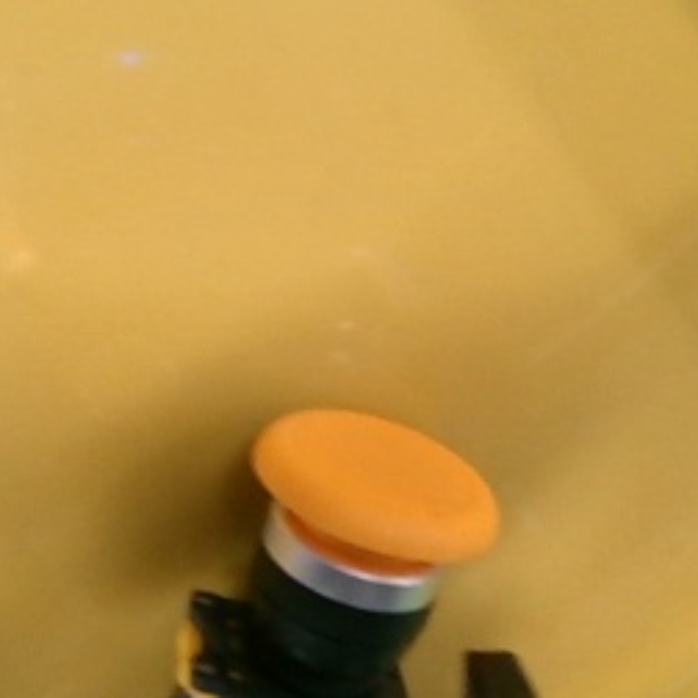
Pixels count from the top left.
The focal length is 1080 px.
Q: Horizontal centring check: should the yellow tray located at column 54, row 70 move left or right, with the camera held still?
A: right
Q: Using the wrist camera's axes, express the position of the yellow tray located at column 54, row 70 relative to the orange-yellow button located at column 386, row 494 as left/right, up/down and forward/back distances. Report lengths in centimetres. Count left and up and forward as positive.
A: [+5.0, +6.4, +0.7]
